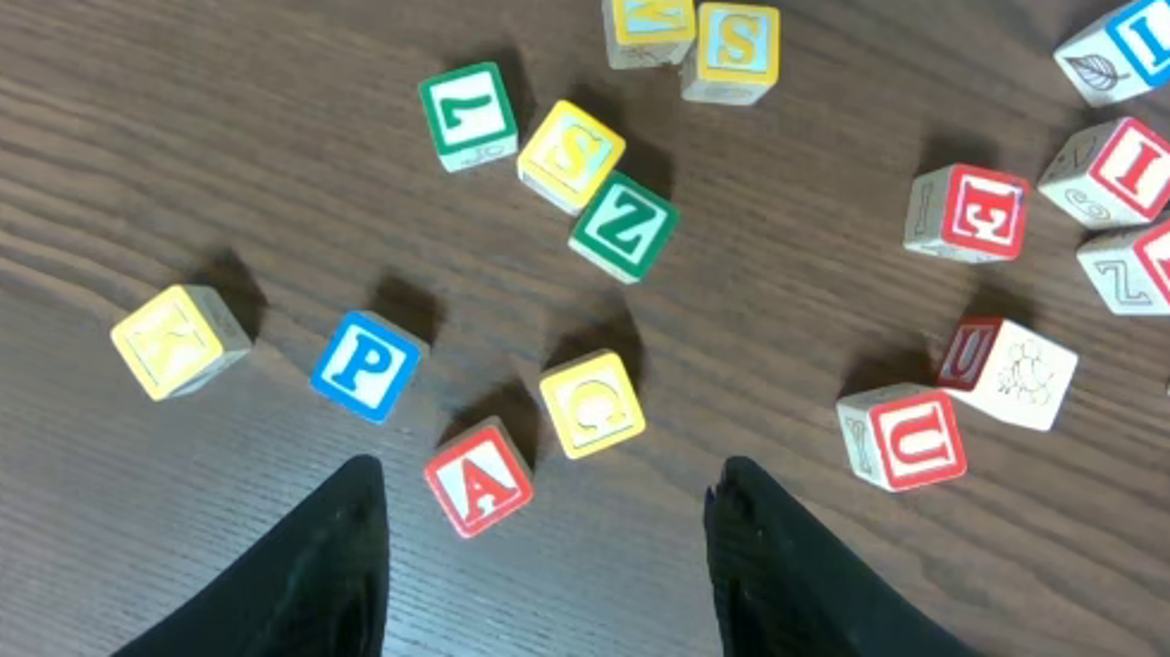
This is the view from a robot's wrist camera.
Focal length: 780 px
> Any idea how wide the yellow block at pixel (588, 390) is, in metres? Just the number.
0.029
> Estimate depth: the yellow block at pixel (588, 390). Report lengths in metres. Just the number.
0.272
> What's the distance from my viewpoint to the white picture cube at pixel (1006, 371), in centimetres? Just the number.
27.6
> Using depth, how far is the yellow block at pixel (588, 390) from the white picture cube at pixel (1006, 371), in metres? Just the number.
0.150
